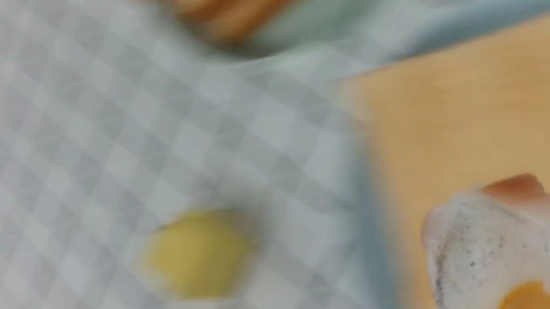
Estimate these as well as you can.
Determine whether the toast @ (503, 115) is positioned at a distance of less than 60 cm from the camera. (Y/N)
Y

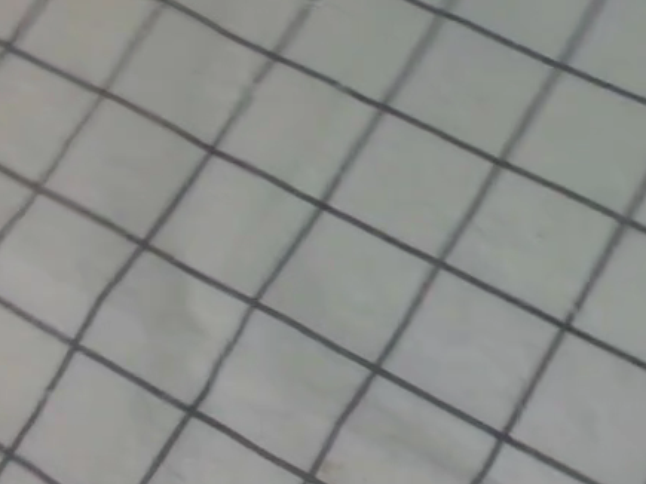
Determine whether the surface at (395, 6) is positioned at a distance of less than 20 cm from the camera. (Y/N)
N

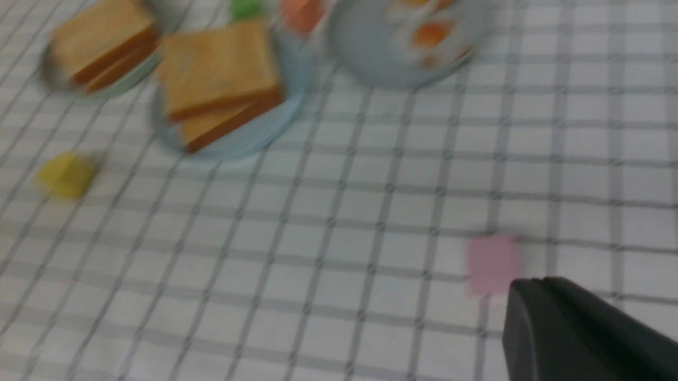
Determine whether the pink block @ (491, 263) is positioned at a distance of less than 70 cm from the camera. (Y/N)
Y

